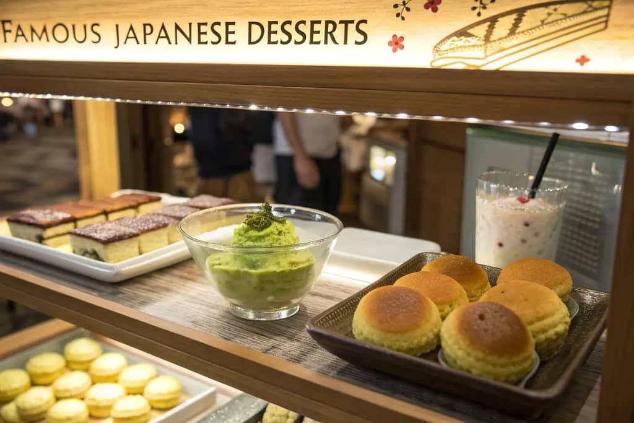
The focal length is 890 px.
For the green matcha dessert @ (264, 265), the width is ten centimetres.
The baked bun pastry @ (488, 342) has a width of eight centimetres.
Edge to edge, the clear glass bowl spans thirteen centimetres.
